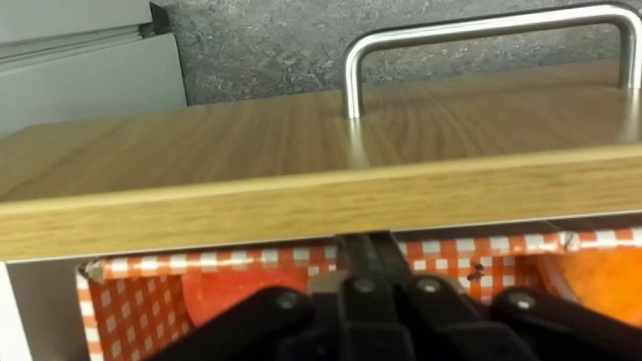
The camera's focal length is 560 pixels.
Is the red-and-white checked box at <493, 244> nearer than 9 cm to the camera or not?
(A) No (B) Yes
(A)
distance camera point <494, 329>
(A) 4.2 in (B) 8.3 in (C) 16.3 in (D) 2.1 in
(A)
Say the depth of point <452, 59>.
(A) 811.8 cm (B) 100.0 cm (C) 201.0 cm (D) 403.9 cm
(B)
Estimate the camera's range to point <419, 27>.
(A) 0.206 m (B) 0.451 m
(A)
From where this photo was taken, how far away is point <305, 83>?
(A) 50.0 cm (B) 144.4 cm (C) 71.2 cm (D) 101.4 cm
(D)
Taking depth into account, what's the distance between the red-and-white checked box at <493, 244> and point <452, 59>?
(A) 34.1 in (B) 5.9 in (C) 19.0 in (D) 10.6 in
(A)
